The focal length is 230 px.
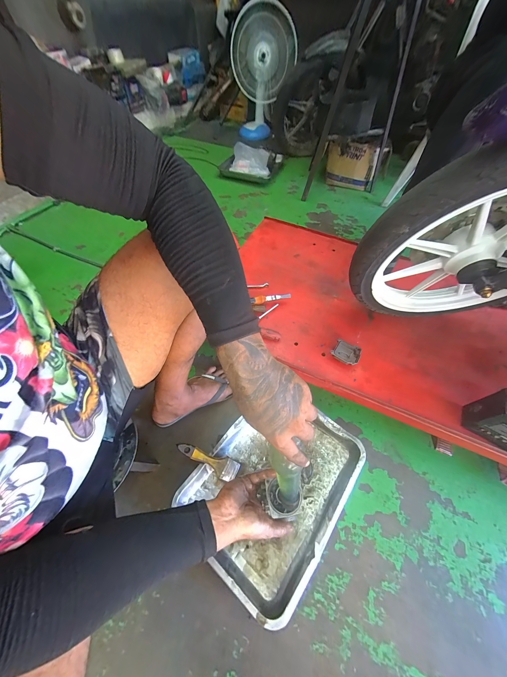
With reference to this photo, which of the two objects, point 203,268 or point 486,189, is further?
point 486,189

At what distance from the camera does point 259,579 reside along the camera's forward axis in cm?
45.0

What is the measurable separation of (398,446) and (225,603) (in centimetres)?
52.3

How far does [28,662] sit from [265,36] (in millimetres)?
2861

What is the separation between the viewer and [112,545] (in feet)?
0.894

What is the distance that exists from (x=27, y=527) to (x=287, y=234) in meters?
0.930

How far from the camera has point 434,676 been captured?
41.0 cm

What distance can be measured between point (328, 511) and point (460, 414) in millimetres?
365

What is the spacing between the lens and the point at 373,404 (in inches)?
21.18

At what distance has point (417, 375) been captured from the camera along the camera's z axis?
1.883 ft

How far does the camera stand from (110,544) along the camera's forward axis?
273 mm

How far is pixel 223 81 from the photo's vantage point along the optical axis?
77.98 inches

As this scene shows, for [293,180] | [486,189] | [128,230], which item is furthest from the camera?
[293,180]

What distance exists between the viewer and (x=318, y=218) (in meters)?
1.215

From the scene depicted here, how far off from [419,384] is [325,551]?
1.408 feet

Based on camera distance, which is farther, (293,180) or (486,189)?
(293,180)

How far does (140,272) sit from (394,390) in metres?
0.584

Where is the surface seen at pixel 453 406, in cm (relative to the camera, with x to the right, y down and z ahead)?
(46.1, 15.8, 53.3)

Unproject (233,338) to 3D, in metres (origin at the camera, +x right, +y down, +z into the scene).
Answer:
(-0.022, 0.000, 0.255)

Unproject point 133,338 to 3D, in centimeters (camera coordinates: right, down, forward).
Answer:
(-18.6, -0.1, 35.7)

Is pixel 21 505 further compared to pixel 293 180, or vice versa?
pixel 293 180

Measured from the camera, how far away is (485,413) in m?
0.466

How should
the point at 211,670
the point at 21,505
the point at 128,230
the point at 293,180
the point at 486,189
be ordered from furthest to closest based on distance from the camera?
the point at 293,180, the point at 128,230, the point at 211,670, the point at 486,189, the point at 21,505
